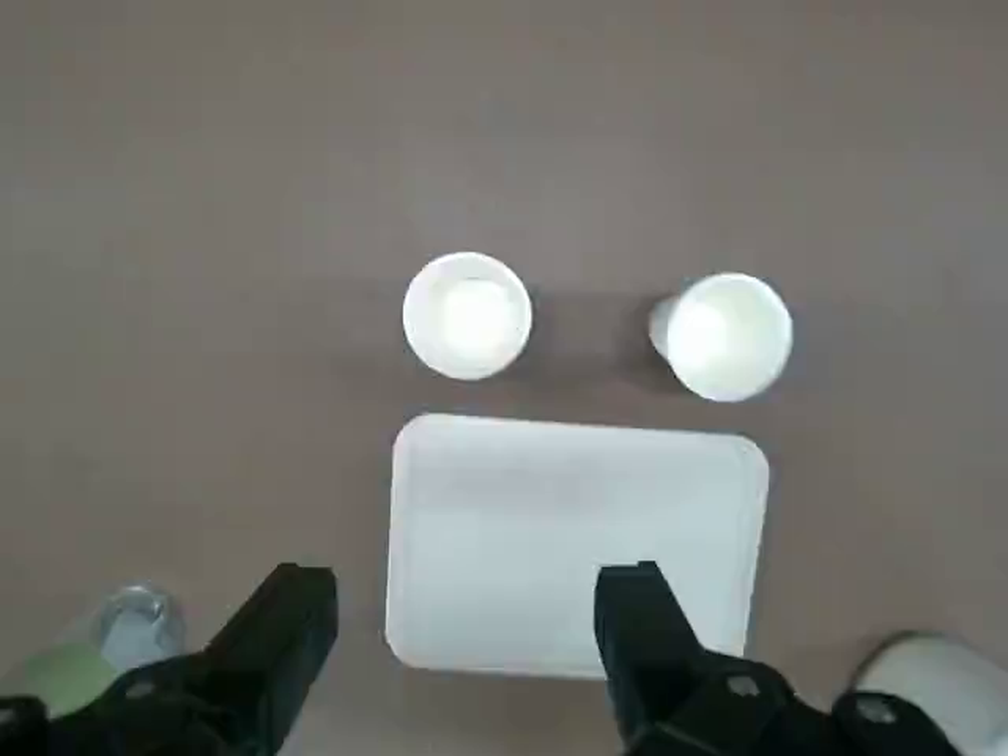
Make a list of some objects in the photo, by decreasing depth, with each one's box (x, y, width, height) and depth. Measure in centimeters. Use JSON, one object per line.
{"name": "white rectangular tray", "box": [386, 414, 383, 263], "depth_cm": 50.4}
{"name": "clear plastic bottle", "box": [0, 584, 184, 133], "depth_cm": 48.5}
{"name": "white cylindrical container", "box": [854, 635, 154, 121], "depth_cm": 44.6}
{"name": "white cup", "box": [403, 252, 129, 128], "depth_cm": 43.9}
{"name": "white cup", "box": [649, 272, 143, 130], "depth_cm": 42.8}

